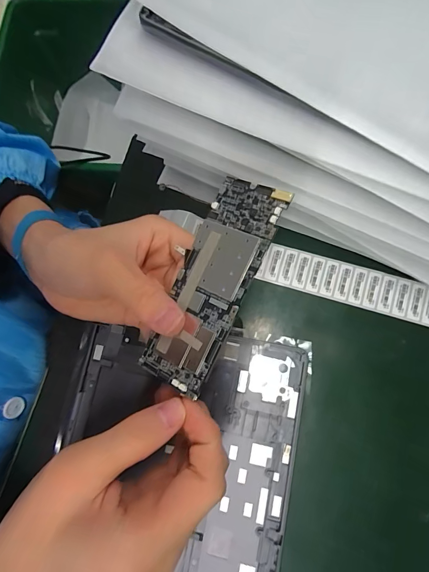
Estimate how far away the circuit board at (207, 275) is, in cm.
19.2
